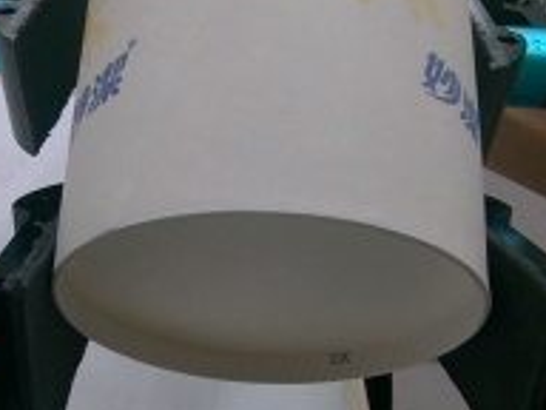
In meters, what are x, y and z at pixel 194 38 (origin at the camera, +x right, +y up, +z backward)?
(-0.009, 0.019, -0.069)

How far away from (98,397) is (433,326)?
195 mm

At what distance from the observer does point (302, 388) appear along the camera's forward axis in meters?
0.28

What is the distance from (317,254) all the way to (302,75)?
2.0 cm

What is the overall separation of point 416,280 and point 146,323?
0.118ft

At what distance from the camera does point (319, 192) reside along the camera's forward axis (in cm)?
6.4

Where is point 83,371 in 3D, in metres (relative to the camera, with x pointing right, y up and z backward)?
(-0.080, -0.071, -0.253)

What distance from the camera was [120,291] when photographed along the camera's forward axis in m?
0.08

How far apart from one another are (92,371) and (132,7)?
21.2cm

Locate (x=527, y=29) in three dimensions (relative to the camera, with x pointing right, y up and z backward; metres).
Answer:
(0.053, 0.037, -0.139)

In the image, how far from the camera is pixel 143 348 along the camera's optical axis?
3.44 inches

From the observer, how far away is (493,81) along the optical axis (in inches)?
4.72

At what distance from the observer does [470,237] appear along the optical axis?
7.5 cm

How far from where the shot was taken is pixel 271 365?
9.3cm

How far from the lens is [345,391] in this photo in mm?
283

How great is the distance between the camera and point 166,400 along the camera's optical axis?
9.87 inches
